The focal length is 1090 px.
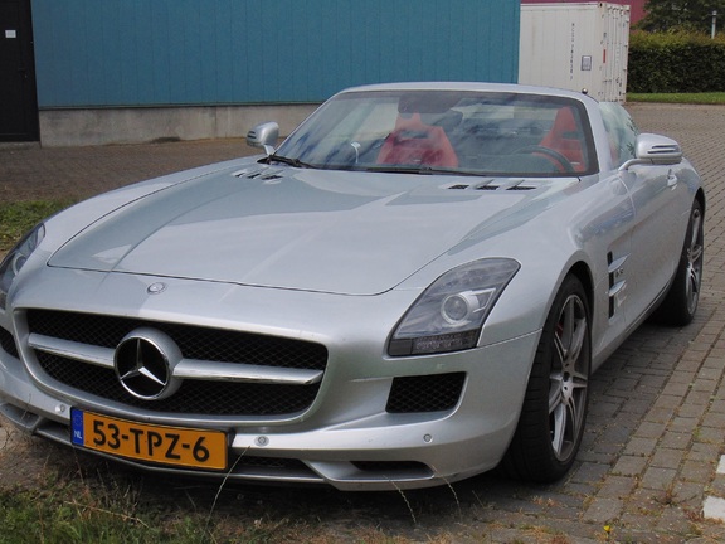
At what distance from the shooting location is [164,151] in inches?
664

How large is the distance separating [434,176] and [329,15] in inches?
583

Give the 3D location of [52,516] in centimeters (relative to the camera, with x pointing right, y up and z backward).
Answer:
(-100, -79, -351)

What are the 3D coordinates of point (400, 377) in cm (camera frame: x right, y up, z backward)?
(12, -32, -338)

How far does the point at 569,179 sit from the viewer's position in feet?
15.8

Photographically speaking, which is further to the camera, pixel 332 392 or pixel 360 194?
pixel 360 194

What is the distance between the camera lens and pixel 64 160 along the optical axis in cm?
1545

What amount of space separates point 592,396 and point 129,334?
244 cm

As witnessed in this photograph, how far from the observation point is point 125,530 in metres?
3.40

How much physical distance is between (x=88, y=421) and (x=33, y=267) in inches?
27.7

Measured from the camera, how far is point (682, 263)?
6.15 m

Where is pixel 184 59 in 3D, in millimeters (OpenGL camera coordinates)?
(-2904, 3459, -17818)

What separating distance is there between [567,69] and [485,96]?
69.4 ft

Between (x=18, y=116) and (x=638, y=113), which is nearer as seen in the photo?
(x=18, y=116)

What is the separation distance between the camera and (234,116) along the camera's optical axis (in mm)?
18618

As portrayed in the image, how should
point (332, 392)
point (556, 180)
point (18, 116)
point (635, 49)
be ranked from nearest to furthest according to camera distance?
1. point (332, 392)
2. point (556, 180)
3. point (18, 116)
4. point (635, 49)

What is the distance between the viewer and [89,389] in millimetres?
3663

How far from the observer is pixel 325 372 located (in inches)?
131

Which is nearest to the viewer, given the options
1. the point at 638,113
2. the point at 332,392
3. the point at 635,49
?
the point at 332,392

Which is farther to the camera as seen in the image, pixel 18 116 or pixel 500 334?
pixel 18 116

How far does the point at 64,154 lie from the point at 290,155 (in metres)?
11.7

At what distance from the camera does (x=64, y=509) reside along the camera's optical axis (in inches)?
139

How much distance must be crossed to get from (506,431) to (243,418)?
2.83ft
